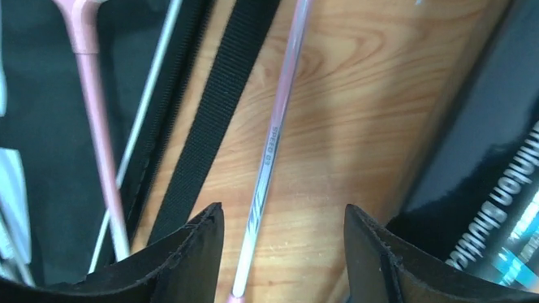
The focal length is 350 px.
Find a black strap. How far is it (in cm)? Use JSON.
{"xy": [239, 29], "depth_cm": 16.3}
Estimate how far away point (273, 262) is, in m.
0.21
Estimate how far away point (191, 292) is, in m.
0.09
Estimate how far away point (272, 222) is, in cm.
20.3
